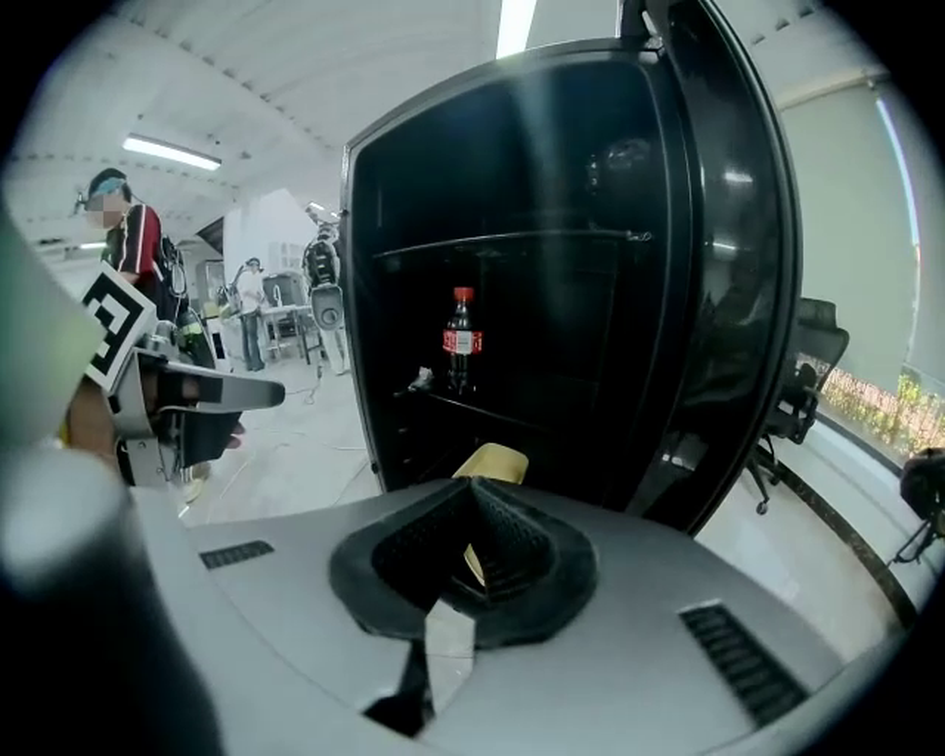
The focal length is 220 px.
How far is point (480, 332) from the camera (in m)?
0.305
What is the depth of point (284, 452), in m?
1.058
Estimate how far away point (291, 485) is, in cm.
85.8
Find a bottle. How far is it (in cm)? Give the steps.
Position in the image: (461, 340)
Opposite edges: (443, 341), (482, 341)
Size in the image = 482 − 443 = 39 px
True size ≈ 5.3 cm
Distance = focal length × true size / size in the image = 220 × 5.3 / 39 = 29.9 cm
